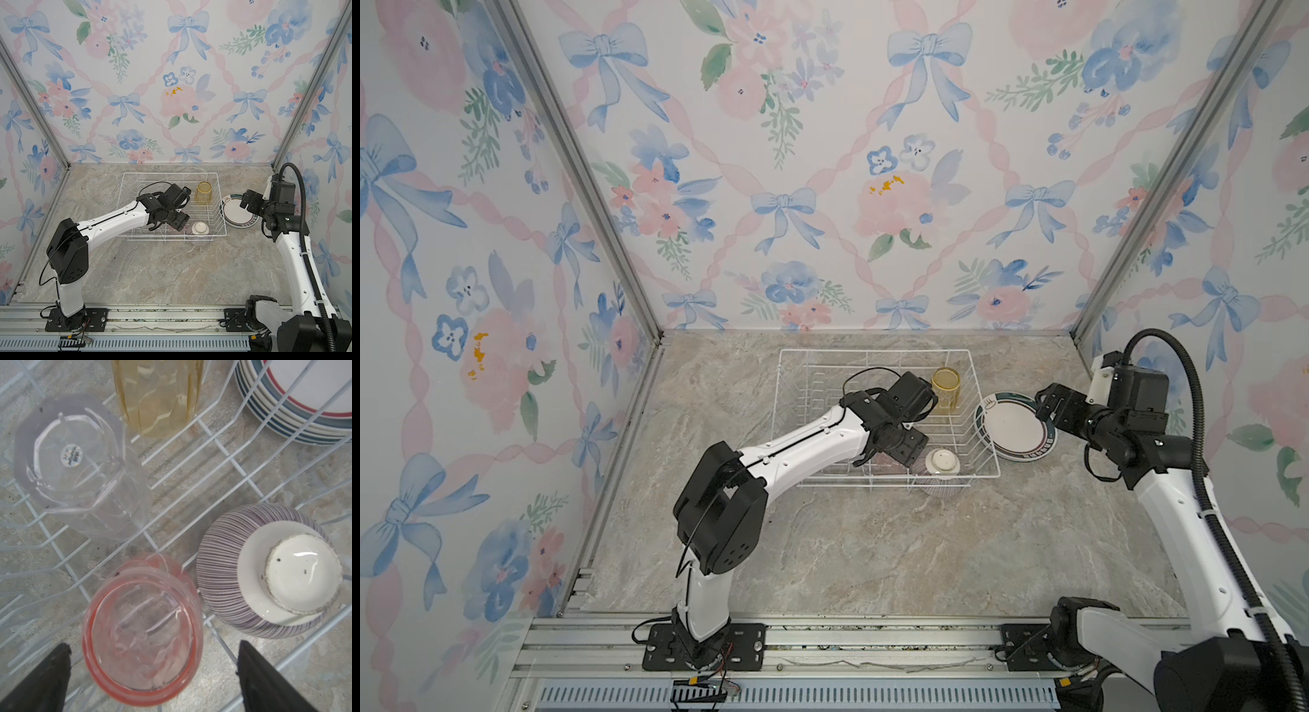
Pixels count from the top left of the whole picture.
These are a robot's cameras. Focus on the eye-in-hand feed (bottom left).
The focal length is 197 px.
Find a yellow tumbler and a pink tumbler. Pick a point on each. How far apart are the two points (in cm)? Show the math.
Yellow tumbler: at (157, 397), depth: about 15.7 cm
Pink tumbler: at (141, 635), depth: about 10.2 cm
Offset in the image plane: about 15.3 cm
Depth offset = 15.7 - 10.2 = 5.5 cm
Total distance = sqrt(offset in the image plane^2 + depth offset^2) = sqrt(15.3^2 + 5.5^2) = 16.3 cm
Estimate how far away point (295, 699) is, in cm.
6.1
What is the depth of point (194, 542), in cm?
21.5
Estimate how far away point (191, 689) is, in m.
0.203
